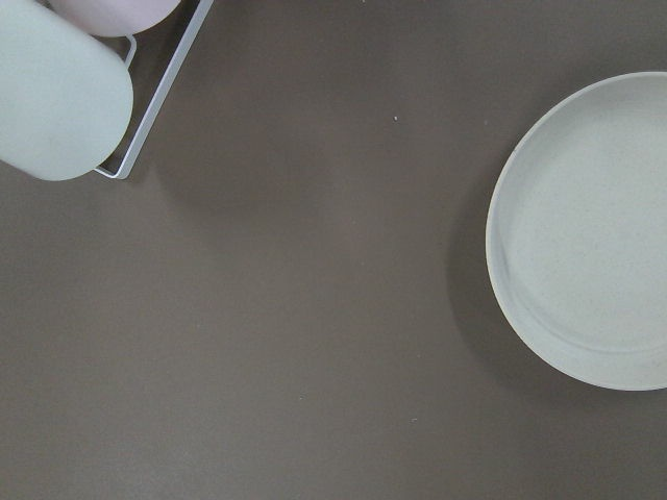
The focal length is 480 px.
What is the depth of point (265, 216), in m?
0.341
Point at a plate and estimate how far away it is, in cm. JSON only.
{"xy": [595, 228], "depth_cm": 33.5}
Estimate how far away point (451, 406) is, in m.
0.348
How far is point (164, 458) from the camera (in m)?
0.355
